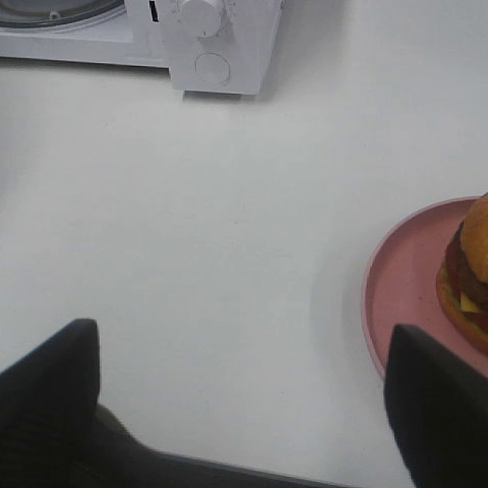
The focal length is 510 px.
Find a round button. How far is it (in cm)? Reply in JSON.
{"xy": [212, 68], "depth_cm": 50.3}
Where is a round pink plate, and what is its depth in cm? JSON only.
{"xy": [407, 258], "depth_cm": 39.0}
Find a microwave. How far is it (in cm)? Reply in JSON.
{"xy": [212, 45], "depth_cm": 48.2}
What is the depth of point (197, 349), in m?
0.372
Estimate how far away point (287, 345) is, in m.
0.371
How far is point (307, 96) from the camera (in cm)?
53.4
